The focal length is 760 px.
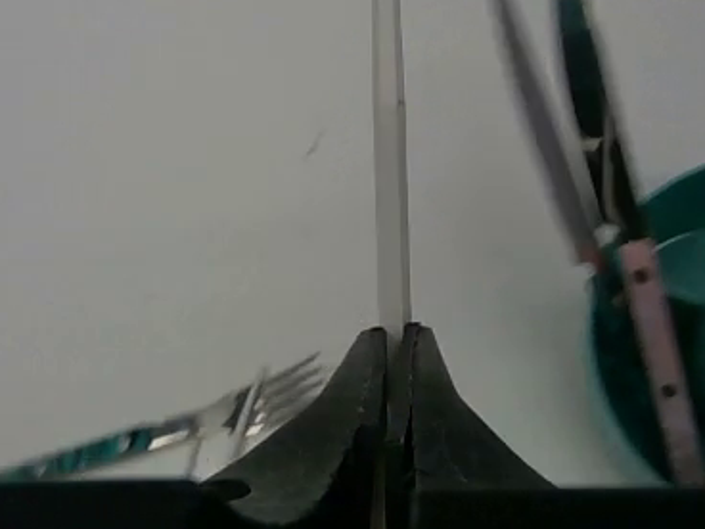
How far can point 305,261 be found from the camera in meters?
0.406

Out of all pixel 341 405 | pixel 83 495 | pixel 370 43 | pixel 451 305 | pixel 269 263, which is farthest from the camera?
pixel 370 43

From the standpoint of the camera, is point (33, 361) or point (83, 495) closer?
point (83, 495)

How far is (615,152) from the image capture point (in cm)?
25.0

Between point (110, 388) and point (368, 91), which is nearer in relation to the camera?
point (110, 388)

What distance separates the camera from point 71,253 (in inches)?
17.26

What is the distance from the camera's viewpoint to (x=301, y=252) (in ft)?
1.339

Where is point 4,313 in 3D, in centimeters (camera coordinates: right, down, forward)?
(-19.0, 2.7, 43.4)

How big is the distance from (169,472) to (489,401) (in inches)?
6.33

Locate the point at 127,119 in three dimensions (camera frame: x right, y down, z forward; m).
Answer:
(-0.133, -0.087, 0.464)

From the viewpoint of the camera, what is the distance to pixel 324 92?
1.444ft

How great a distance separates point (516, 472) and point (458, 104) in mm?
358

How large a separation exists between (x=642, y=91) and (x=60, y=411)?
352mm

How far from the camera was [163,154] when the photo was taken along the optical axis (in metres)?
0.449

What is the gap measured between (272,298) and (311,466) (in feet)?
1.051

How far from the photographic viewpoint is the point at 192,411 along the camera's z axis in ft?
1.280

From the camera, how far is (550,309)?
1.207ft

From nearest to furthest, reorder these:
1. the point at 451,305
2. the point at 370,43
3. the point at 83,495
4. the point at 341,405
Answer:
the point at 83,495 < the point at 341,405 < the point at 451,305 < the point at 370,43

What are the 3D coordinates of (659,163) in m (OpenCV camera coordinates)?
(0.161, -0.053, 0.381)

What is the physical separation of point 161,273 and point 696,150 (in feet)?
0.959

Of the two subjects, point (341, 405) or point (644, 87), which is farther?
point (644, 87)

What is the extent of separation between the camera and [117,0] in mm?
500

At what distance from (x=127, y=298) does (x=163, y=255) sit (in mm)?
29
